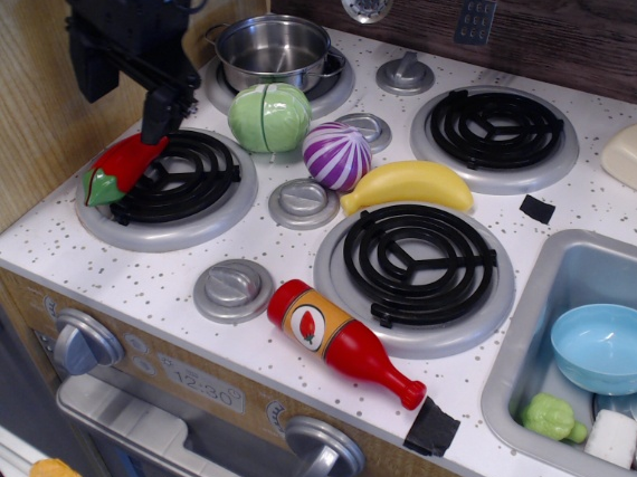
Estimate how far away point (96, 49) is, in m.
0.43
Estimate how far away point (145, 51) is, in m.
0.40
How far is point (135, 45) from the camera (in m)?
0.39
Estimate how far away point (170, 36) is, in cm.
41.5
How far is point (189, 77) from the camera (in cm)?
40.2
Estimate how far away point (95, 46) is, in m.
0.42
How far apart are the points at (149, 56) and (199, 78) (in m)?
0.03
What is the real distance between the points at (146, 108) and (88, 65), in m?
0.05
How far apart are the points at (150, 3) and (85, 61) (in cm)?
7.6
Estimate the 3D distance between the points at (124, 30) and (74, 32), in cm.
4.8
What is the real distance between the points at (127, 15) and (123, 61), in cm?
4.5
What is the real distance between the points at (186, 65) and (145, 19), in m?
0.04
